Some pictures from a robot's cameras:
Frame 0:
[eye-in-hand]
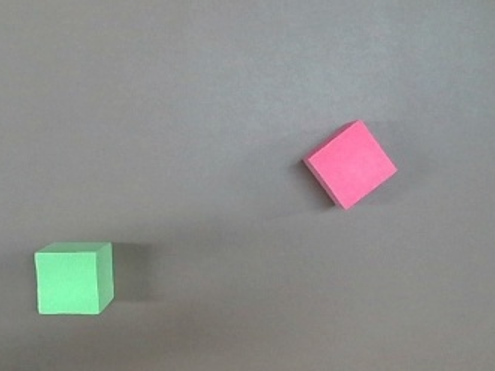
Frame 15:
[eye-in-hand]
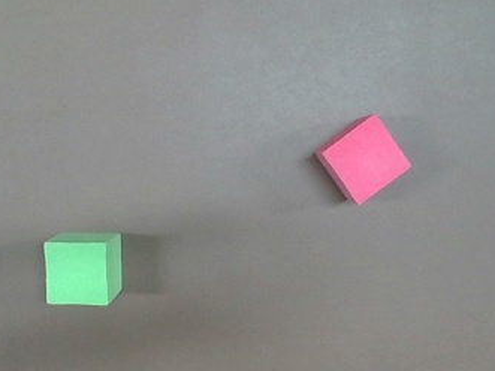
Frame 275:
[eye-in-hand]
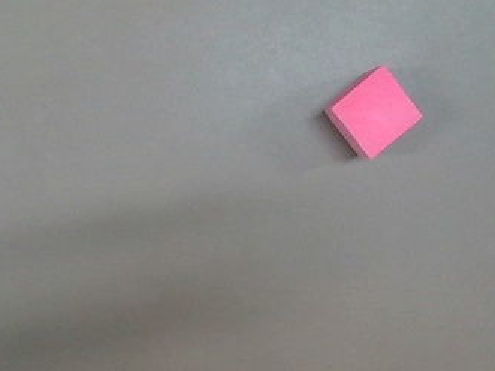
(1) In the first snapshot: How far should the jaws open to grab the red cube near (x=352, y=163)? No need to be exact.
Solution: 6cm
